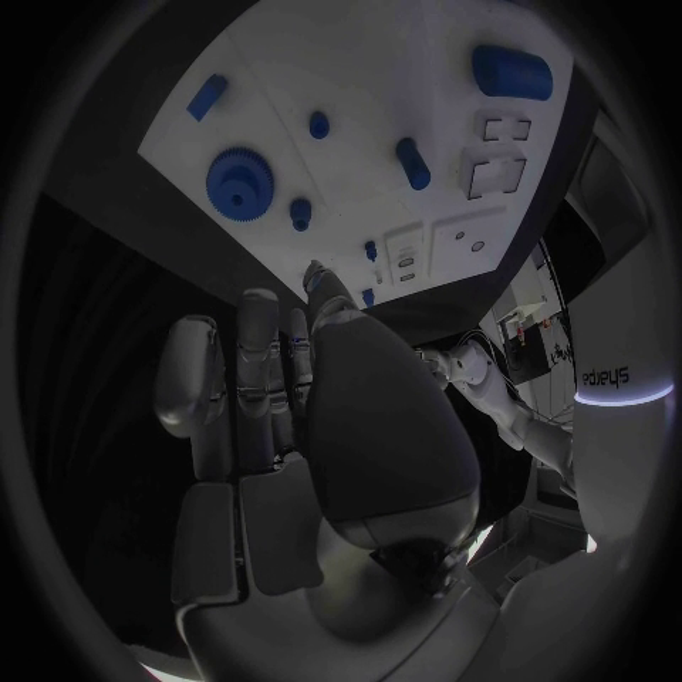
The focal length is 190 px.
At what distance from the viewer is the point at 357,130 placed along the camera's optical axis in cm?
10.9

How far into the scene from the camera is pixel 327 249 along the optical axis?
23.8 centimetres

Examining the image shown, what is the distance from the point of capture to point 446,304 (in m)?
0.429

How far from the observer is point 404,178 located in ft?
0.474

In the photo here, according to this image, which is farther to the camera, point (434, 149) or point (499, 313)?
point (499, 313)

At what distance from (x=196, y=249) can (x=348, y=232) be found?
0.196 meters

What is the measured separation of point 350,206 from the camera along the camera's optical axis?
0.184 meters

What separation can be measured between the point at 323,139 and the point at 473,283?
1.267 feet

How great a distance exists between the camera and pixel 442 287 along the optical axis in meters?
0.355

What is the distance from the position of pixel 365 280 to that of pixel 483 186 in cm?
20.6

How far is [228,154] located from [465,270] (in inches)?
14.75

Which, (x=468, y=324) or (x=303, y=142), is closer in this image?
(x=303, y=142)

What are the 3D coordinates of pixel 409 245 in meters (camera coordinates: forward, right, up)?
(0.233, 0.098, 0.102)

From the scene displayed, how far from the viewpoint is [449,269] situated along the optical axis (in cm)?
29.0

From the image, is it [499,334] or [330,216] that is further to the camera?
[499,334]

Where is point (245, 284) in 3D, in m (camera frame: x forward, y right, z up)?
(0.279, -0.146, 0.070)

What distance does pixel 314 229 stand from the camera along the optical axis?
8.15 inches

